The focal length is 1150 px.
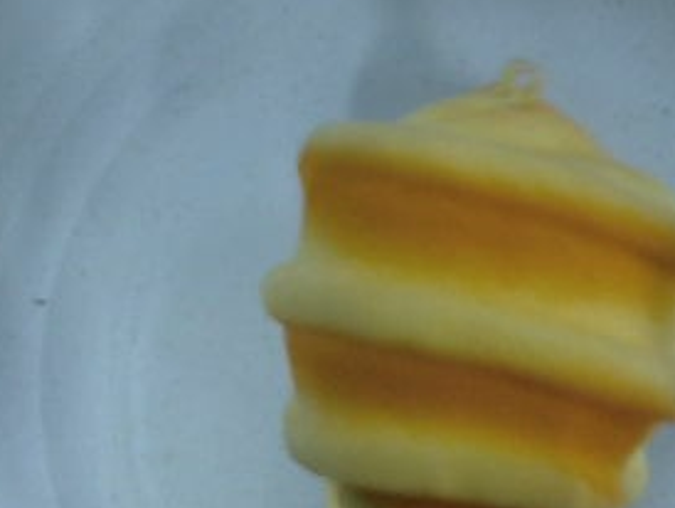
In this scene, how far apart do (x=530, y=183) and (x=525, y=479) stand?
34 millimetres

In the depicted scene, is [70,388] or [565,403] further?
[70,388]

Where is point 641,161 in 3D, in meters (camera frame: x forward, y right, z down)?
(0.175, 0.047, -0.014)

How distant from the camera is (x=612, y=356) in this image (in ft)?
0.428

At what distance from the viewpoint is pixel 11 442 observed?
191mm

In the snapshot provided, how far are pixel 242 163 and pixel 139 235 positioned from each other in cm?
2.1

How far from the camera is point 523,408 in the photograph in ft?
0.427

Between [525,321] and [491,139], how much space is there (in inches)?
0.84

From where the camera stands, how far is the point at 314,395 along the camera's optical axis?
0.135 metres

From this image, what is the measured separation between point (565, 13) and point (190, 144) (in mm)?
61

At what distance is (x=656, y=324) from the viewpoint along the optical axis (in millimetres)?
135

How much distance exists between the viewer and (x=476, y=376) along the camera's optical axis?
0.129 m

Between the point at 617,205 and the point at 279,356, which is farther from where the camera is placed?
the point at 279,356

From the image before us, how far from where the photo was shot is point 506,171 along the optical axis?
129 mm

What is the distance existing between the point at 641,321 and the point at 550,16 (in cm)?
5.8

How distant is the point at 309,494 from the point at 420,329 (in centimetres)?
7.3

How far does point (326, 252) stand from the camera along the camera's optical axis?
0.133 meters

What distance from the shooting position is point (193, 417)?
0.630 ft

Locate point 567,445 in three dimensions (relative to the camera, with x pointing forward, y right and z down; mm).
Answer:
(132, 26, 22)

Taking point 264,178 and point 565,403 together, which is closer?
point 565,403

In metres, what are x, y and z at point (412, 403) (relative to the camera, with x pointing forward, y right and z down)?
(0.131, 0.009, 0.017)
